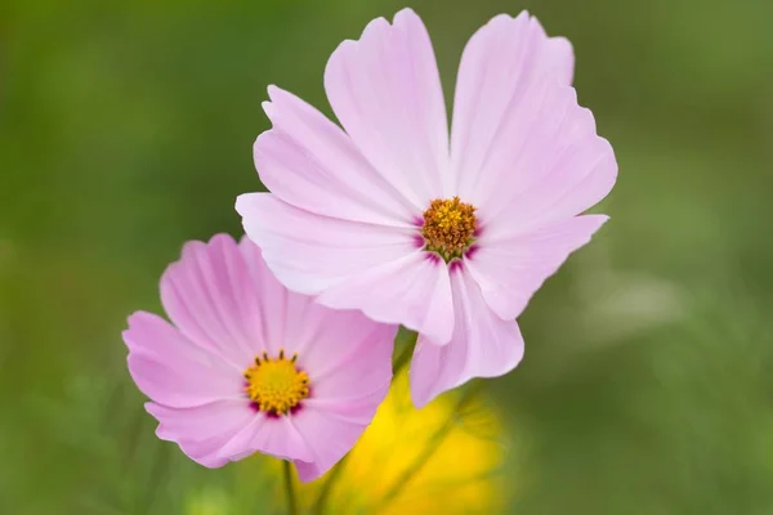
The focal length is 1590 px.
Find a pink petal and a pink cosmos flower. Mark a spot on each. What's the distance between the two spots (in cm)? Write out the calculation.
Pink petal: at (508, 110), depth ≈ 31.6 cm
Pink cosmos flower: at (433, 191), depth ≈ 33.1 cm
Difference in the image plane ≈ 2.1 cm
Depth difference = 33.1 − 31.6 = 1.5 cm
Straight-line distance = √(difference in the image plane² + depth difference²) = √(2.1² + 1.5²) = 2.6 cm
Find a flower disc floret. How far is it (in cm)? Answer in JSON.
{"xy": [276, 384], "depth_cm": 31.3}
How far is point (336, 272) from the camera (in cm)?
29.7
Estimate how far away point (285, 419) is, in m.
0.306
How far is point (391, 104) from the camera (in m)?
0.317
